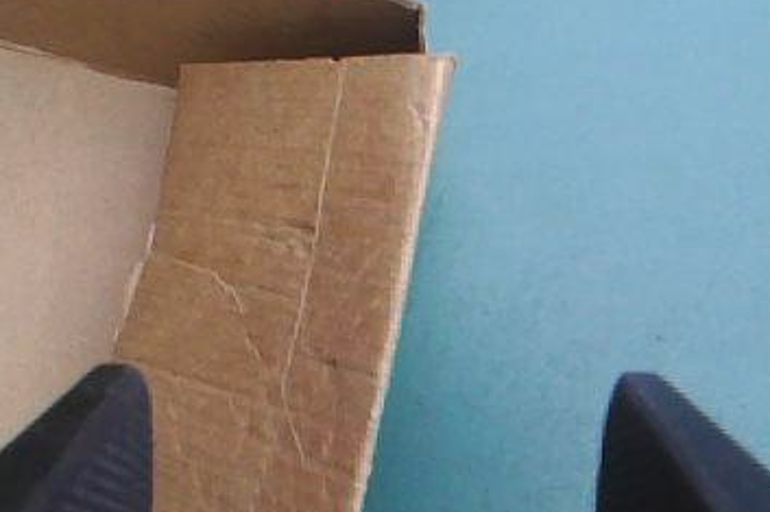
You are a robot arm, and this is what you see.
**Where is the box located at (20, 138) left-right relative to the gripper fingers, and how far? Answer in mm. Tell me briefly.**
About 112 millimeters left, I think.

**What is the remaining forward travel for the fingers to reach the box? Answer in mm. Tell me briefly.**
Estimated 223 millimeters.

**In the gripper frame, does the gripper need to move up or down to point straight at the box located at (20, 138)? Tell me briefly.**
Move the gripper down.

